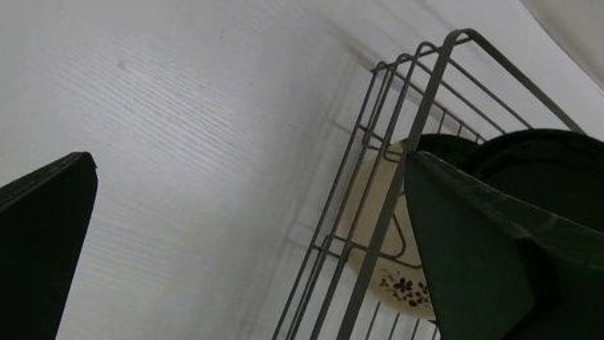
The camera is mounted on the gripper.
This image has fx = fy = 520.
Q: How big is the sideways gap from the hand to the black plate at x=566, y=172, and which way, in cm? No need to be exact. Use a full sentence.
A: Relative to the jaws, the side-to-side position of the black plate at x=566, y=172 is 21 centimetres right.
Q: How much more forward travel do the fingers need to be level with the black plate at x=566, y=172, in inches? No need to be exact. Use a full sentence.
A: The along-axis distance from the fingertips to the black plate at x=566, y=172 works out to 4 inches.
